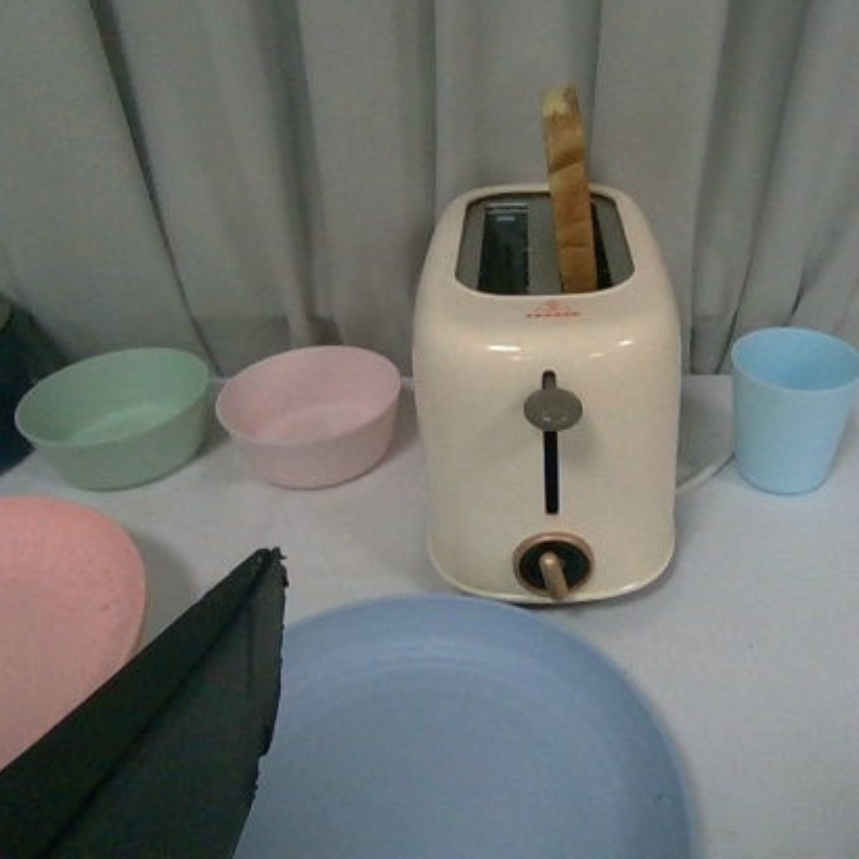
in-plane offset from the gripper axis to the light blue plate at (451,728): 4 cm left and 26 cm down.
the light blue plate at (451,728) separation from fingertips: 31 cm.
